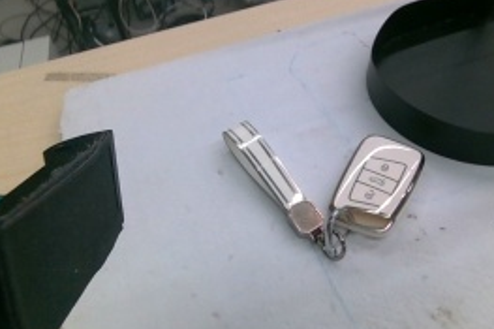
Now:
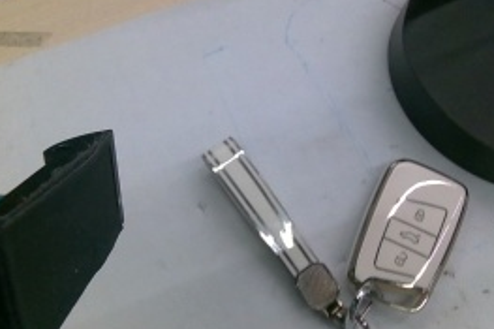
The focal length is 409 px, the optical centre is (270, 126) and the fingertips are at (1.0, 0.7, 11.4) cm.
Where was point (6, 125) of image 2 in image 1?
[80, 121]
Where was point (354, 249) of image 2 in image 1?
[334, 190]
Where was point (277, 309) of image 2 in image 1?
[274, 238]
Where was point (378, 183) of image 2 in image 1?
[353, 152]
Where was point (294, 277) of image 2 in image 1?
[288, 211]
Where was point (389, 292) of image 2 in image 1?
[360, 217]
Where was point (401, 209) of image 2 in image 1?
[369, 163]
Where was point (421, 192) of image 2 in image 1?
[385, 153]
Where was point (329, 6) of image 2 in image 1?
[323, 49]
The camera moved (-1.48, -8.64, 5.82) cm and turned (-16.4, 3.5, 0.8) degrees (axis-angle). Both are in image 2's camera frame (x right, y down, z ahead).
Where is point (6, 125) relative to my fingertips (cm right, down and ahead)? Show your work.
Same point in image 1: (80, 121)
Lens distortion: small
Corrected for the turn = (80, 121) rotated by (16.4, -3.5, -0.8) degrees = (38, 1)
Disparity in y = 1 - 125 = -124 px
Pixels from centre = 1 - 126 = -125 px
Depth = (focal length * move down - pixels from centre * move ahead) / disparity = (409 * (-8.64) - (-125) * 5.82) / (-124) = (-3533.76 - (-727.5)) / (-124) = -2806.26 / (-124) = 22.6 cm
Right of the camera = (x - centre x) * depth / focal length = (6 - 270) * 22.6 / 409 = -14.6 cm
Down from the camera = (y - centre y) * depth / focal length = (125 - 126) * 22.6 / 409 = -0.1 cm
Offset = (right, down, depth) - fingertips = (-14.6, -0.1, 22.6) - (1.0, 0.7, 11.4) = (-15.6, -0.8, 11.2) cm
If I closed now, would that point be between the fingertips? no
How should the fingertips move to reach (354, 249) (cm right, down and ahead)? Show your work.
Same point in image 1: (334, 190)
Lens distortion: small
Corrected for the turn = (334, 190) rotated by (16.4, -3.5, -0.8) degrees = (308, 71)
Disparity in y = 71 - 249 = -178 px
Pixels from centre = 71 - 126 = -55 px
Depth = (focal length * move down - pixels from centre * move ahead) / disparity = (409 * (-8.64) - (-55) * 5.82) / (-178) = (-3533.76 - (-320.1)) / (-178) = -3213.66 / (-178) = 18.1 cm
Right of the camera = (x - centre x) * depth / focal length = (354 - 270) * 18.1 / 409 = 3.7 cm
Down from the camera = (y - centre y) * depth / focal length = (249 - 126) * 18.1 / 409 = 5.4 cm
Offset = (right, down, depth) - fingertips = (3.7, 5.4, 18.1) - (1.0, 0.7, 11.4) = (2.7, 4.7, 6.7) cm
If I closed now, would that point be between the fingertips? no
